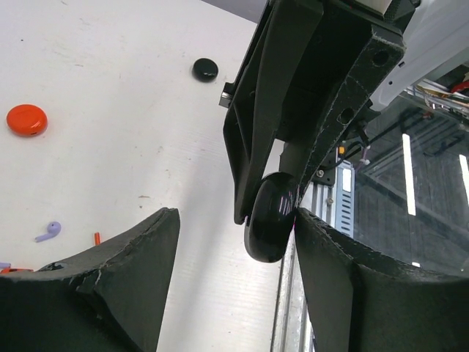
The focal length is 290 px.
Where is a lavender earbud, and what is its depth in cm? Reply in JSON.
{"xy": [50, 233], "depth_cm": 37.4}
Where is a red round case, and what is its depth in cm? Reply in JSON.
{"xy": [26, 119], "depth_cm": 41.0}
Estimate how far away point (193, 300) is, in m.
0.40
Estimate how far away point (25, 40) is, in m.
0.48
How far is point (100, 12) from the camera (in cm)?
54.9
